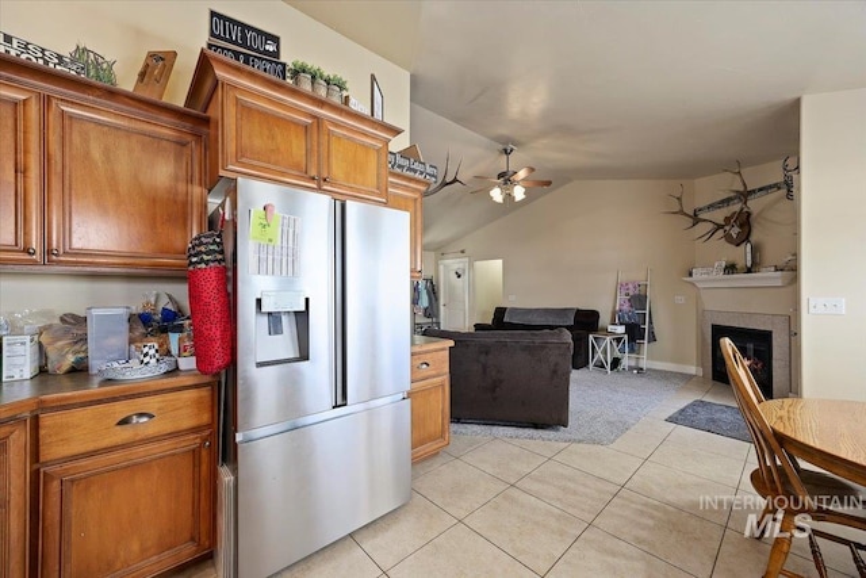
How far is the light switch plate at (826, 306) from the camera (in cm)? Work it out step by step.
Opposite edges: (807, 306), (845, 306)
Real size ≈ 29.5 cm
Apparent size = 845 − 807 = 38 px
Focal length ≈ 340 px
Depth = focal length × real size / apparent size = 340 × 29.5 / 38 = 263.9 cm
